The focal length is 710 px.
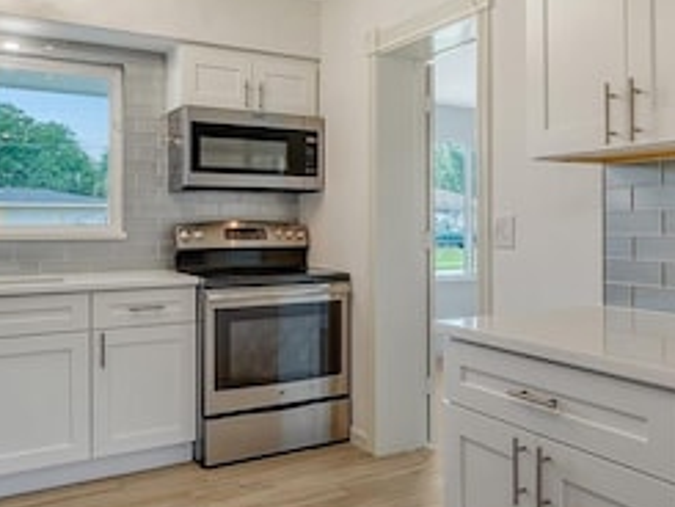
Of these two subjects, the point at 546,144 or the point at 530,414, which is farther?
the point at 546,144

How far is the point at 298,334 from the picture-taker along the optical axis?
3.79m

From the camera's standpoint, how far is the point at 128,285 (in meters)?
3.59

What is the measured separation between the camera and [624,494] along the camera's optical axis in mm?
1394

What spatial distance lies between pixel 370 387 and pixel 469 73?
3.02 metres

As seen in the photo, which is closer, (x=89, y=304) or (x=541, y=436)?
(x=541, y=436)

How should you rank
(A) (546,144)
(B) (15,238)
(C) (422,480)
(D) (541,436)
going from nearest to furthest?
(D) (541,436), (A) (546,144), (C) (422,480), (B) (15,238)

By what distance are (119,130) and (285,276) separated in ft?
4.04

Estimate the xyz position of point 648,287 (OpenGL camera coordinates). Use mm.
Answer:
(952, -106, -2045)

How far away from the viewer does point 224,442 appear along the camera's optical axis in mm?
3686

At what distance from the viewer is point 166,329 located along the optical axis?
12.1 feet

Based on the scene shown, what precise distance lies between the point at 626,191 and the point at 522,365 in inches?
31.3

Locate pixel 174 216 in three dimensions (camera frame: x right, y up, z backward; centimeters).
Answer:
(-87, 22, -421)

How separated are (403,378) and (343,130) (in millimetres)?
1368

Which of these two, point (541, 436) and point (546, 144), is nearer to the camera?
point (541, 436)

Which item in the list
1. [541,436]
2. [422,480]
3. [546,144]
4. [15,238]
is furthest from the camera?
[15,238]

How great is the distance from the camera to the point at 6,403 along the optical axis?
11.2ft

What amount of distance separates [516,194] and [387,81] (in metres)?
1.23

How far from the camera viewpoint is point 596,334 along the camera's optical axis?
5.50ft

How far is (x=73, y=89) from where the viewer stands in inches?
160

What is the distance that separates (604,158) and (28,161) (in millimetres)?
3073

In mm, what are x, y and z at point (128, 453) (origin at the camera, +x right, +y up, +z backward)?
(-944, -930, -3662)

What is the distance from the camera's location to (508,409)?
172 centimetres
